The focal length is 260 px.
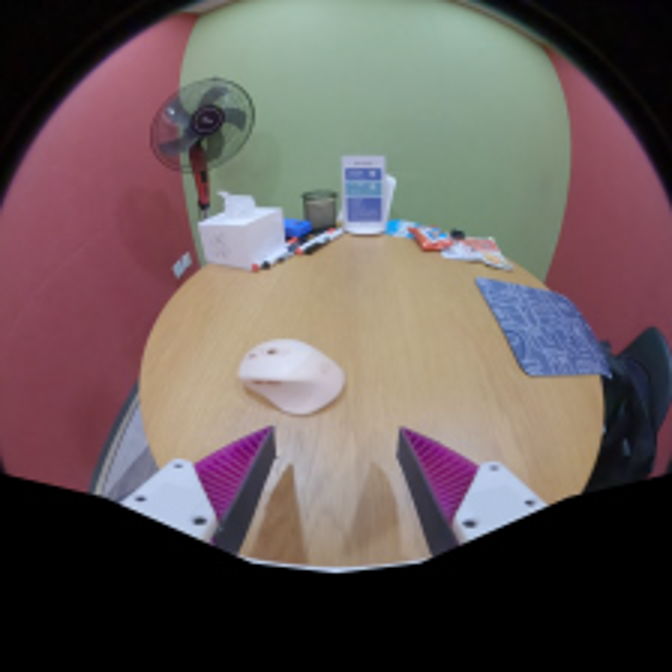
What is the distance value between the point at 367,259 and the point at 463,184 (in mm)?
1099

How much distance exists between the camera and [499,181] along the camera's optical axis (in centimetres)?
105.0

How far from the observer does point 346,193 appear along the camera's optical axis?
0.551m

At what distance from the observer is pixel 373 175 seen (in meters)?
0.521

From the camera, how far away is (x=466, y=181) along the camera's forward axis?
43.37 inches

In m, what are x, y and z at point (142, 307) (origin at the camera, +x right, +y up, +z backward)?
(-1.014, 0.145, -1.088)

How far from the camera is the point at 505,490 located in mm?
73

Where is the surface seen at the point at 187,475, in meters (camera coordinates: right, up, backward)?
(-0.063, -0.060, -0.086)

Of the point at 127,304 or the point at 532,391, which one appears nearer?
the point at 532,391

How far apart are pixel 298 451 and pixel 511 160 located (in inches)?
64.59

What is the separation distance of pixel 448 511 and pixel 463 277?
472 millimetres

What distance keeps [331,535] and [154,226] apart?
1.525 metres

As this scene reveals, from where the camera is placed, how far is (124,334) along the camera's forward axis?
0.961 m

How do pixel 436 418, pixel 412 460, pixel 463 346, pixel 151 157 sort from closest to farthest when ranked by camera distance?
pixel 412 460 < pixel 436 418 < pixel 463 346 < pixel 151 157

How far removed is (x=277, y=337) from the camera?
32.7cm

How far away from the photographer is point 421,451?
0.126 m

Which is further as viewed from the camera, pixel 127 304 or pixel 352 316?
pixel 127 304

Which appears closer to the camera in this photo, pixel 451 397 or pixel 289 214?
pixel 451 397

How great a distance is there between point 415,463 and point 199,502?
0.322ft

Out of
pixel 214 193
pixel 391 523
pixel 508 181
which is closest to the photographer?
pixel 391 523

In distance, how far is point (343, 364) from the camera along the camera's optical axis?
0.293 meters

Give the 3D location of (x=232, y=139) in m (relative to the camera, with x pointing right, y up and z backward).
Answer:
(-0.424, 0.798, -0.777)

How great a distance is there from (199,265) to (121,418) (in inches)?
44.61
